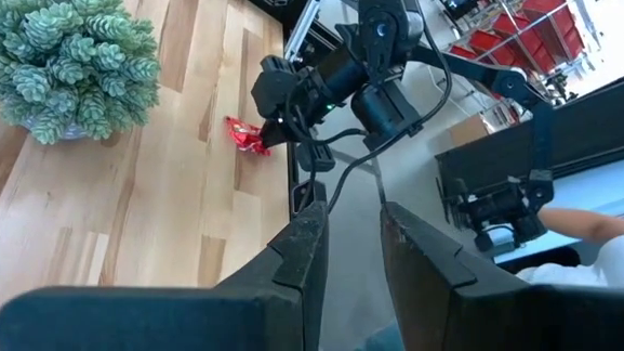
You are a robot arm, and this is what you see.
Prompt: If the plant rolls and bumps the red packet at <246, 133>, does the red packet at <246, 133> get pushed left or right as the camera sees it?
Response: right

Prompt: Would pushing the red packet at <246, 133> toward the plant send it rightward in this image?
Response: no

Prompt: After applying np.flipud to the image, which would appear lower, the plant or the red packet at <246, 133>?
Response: the plant

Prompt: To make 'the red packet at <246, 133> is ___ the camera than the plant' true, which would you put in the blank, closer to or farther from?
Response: farther from

